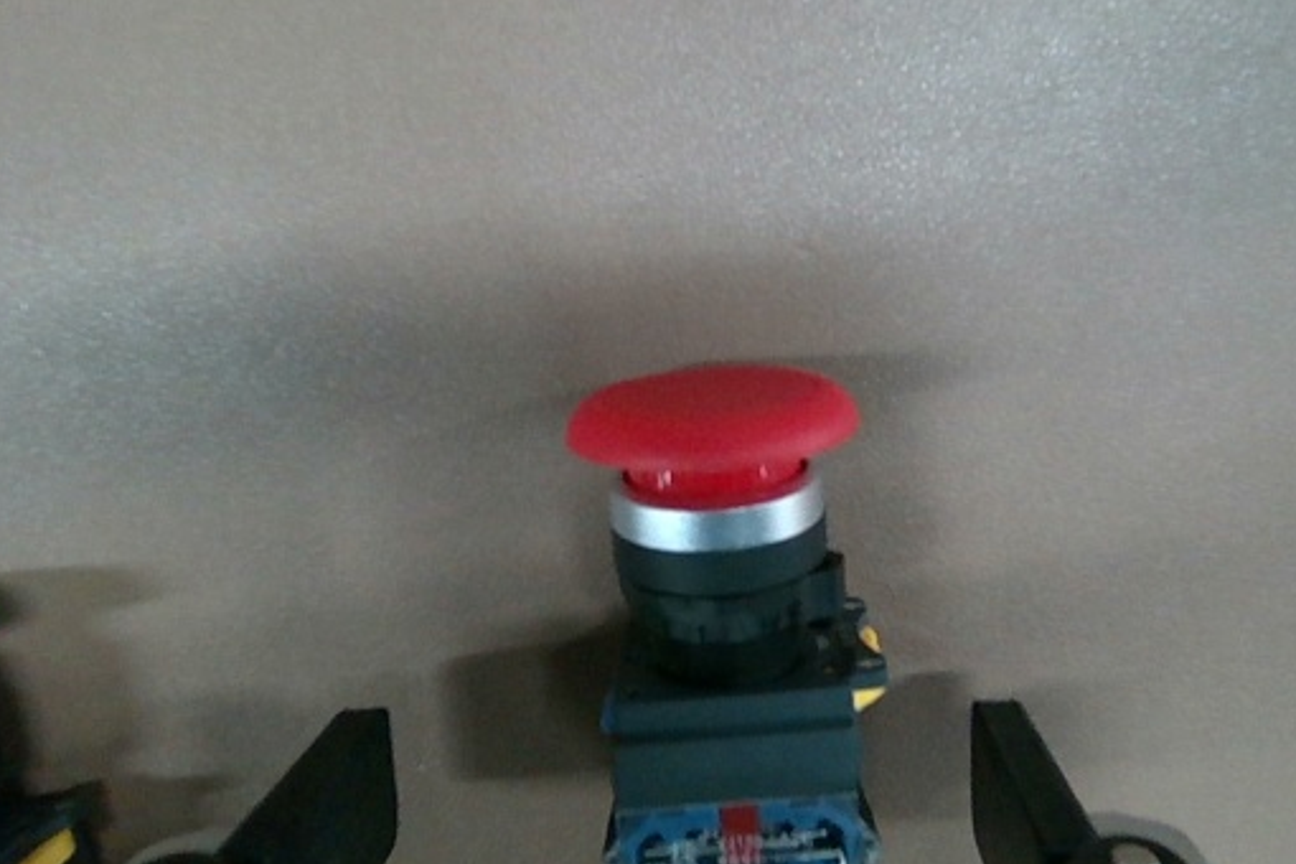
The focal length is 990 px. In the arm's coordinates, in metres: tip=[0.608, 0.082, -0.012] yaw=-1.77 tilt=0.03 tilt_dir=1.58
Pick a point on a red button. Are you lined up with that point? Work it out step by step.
Red button: pixel (715, 628)
Going straight down, the gripper lands at: (683, 723)
Gap right in the picture ≈ 0.008 m
Gap up in the picture ≈ 0.029 m
Picture right, in the arm's axes = (cos(yaw), sin(yaw)) = (cos(-1.77), sin(-1.77)) = (-0.198, -0.980)
Picture up, in the arm's axes = (-sin(yaw), cos(yaw)) = (0.980, -0.198)
Move = gap right · picture right + gap up · picture up = 0.008 · (-0.198, -0.980) + 0.029 · (0.980, -0.198) = (0.027, -0.014) m
Goal = tip + move = (0.608, 0.082) + (0.027, -0.014) = (0.635, 0.068) m
Distance to move = √(0.027² + (-0.014)²) = 0.030 m
Lined up (within 0.02 m)? 0.030 ≥ 0.02, so no
